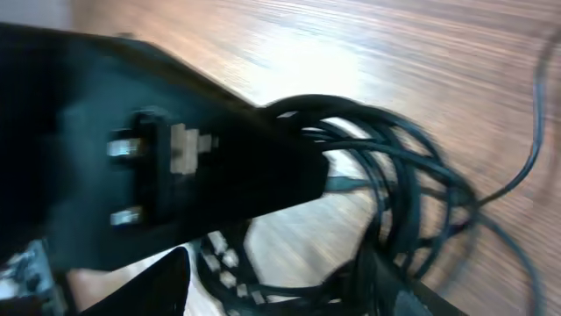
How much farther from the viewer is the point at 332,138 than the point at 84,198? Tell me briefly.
0.022 m behind.
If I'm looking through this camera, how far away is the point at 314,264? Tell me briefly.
About 0.233 m.
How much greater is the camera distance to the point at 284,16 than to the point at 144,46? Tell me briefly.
The point at 284,16 sits 0.232 m further back.
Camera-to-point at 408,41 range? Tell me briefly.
I'd say 0.241 m.
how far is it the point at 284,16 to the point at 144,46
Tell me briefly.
Somewhere around 0.269 m.
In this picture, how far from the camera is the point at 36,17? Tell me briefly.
Around 0.624 m.
